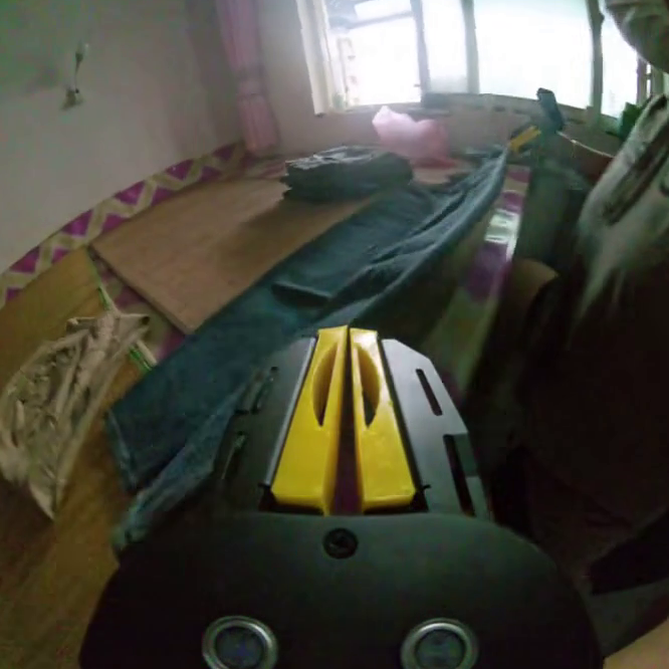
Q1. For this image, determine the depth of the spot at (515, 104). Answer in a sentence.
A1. The spot at (515, 104) sits about 36.7 inches away.

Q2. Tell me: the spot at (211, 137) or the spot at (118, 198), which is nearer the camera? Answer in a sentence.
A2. That would be the spot at (118, 198).

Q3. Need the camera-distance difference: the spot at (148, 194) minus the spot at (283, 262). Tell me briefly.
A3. By about 34.6 inches.

